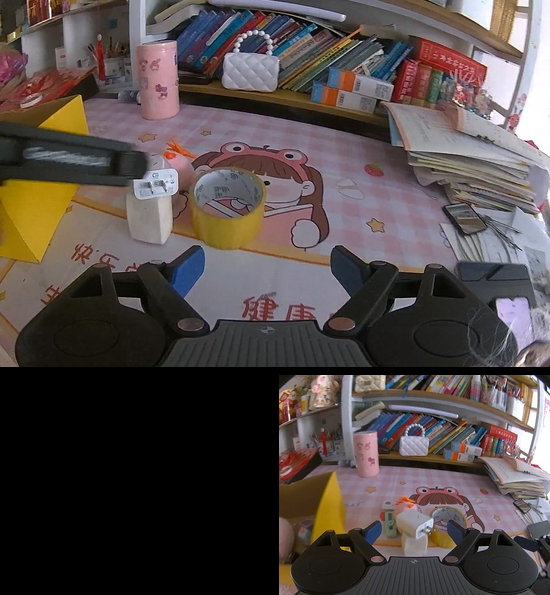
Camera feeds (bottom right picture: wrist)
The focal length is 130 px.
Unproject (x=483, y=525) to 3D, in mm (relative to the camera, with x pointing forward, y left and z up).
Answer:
(296, -184, -89)

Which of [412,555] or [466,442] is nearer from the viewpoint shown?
[412,555]

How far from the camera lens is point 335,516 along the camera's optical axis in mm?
208

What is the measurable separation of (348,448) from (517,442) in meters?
0.919

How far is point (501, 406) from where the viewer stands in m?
0.351

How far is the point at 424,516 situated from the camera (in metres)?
0.214

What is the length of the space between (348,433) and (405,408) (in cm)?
26.4

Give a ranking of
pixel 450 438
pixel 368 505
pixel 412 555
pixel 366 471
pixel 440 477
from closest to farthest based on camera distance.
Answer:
pixel 412 555, pixel 368 505, pixel 366 471, pixel 440 477, pixel 450 438

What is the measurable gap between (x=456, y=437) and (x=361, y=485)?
459 millimetres

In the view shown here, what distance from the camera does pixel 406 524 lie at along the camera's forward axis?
0.655 ft

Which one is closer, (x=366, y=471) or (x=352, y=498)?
(x=352, y=498)

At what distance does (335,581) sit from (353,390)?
60.0cm

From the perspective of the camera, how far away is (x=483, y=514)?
33.0 centimetres

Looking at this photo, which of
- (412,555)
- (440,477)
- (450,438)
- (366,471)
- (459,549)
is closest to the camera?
(459,549)

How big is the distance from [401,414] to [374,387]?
6.99 inches

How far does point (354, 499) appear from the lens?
34.0 cm

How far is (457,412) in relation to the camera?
1.762 feet

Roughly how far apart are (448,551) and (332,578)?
23.8 centimetres

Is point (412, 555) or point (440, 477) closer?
point (412, 555)

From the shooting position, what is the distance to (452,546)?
0.780ft

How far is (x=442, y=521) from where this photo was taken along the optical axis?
30.1cm

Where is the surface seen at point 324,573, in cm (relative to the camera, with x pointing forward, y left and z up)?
(4.0, 4.4, -4.0)

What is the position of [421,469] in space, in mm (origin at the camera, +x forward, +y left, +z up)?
(523, -26, 92)
